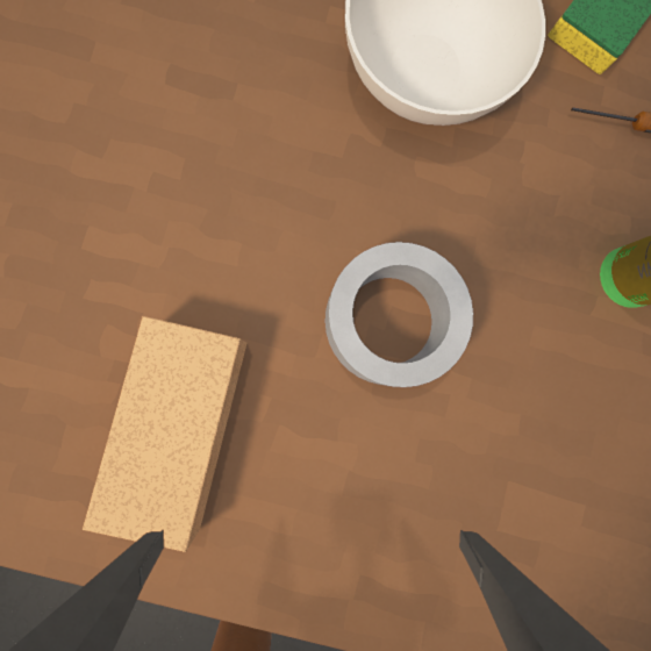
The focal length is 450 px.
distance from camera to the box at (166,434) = 322 mm
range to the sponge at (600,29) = 399 mm
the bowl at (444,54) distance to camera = 414 mm
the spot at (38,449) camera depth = 360 mm
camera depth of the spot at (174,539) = 314 mm
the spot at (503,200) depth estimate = 407 mm
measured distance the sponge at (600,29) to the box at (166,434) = 502 mm
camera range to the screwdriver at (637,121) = 412 mm
